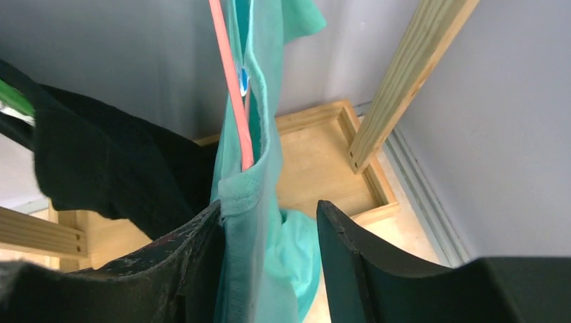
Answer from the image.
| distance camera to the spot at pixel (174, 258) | 3.0 inches |
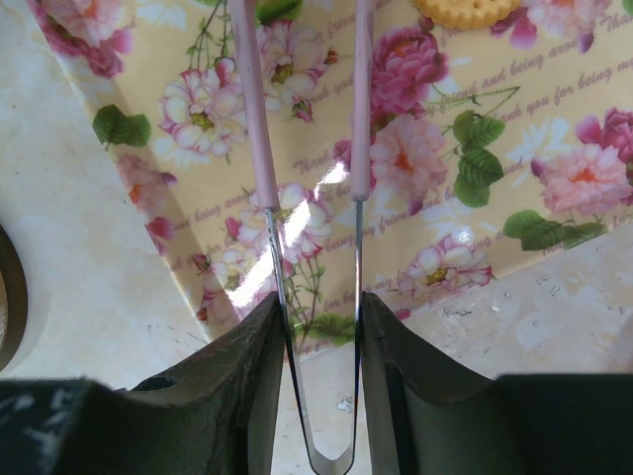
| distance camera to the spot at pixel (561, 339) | 6.9 inches |
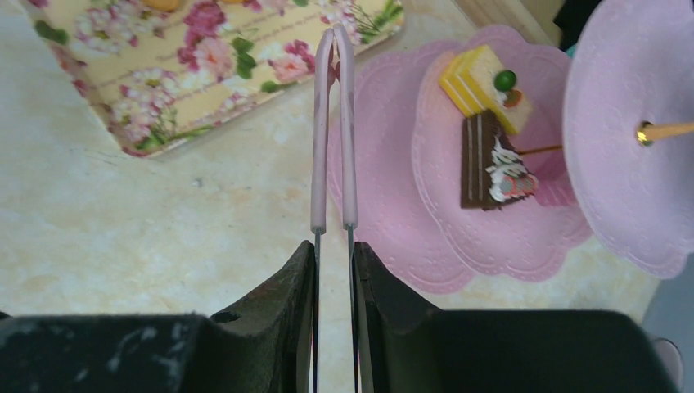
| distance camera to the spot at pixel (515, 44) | 11.2 inches |
